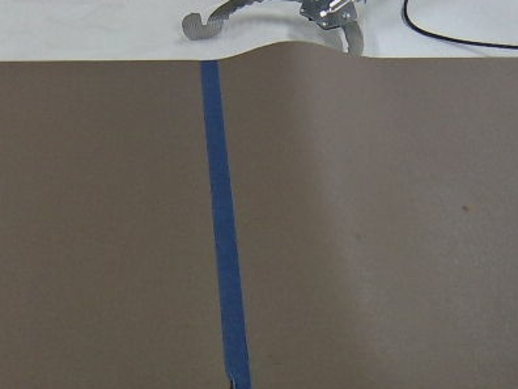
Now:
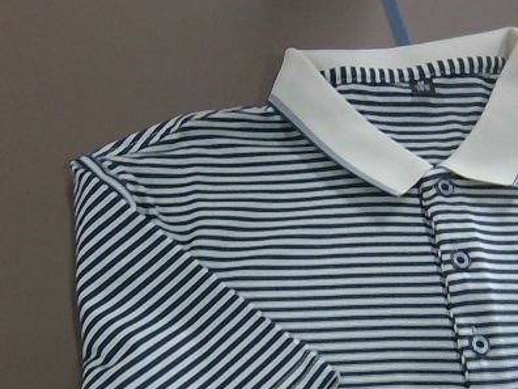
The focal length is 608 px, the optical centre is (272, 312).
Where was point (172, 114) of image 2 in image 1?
out of view
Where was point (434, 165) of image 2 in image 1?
out of view
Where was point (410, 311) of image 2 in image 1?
out of view
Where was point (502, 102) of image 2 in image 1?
out of view
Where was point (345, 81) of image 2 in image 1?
out of view
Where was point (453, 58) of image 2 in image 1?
out of view
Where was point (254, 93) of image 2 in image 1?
out of view
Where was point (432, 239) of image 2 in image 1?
out of view
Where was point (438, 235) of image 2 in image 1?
out of view
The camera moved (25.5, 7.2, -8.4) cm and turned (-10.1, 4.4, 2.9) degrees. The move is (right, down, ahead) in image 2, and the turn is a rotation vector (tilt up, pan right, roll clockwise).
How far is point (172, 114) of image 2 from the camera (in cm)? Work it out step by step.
Same point in image 1: out of view, so can't triangulate
Depth by eye ≈ 37.6 cm
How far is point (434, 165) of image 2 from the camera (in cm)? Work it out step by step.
Same point in image 1: out of view, so can't triangulate
Depth by eye ≈ 38.5 cm
